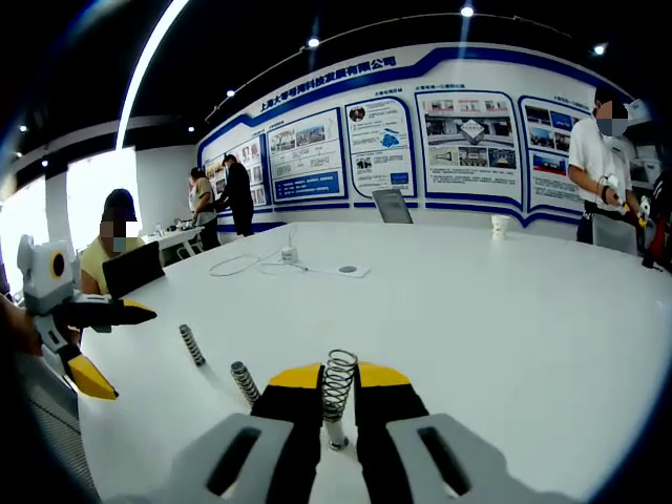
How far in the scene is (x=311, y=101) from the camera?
2.129 m

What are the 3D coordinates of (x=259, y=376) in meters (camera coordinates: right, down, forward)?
(-0.088, 0.128, 0.207)

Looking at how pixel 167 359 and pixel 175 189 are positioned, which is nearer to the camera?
pixel 167 359

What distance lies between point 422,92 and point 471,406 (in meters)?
2.308

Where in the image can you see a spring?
(338, 370)

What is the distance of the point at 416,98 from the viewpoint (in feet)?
5.211

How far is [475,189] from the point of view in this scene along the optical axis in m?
1.645

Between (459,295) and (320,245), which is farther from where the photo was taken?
(320,245)

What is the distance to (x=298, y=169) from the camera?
100.73 inches

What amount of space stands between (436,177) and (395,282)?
1.791 m

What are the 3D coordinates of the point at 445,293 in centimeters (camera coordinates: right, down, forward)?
(18.1, 5.8, 34.5)

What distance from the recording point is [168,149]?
313.1cm

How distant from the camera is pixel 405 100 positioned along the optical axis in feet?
5.407

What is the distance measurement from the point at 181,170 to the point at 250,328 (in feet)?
16.338

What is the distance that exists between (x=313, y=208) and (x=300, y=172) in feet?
1.588

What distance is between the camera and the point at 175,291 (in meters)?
0.444

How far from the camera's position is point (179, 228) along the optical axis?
195.5cm
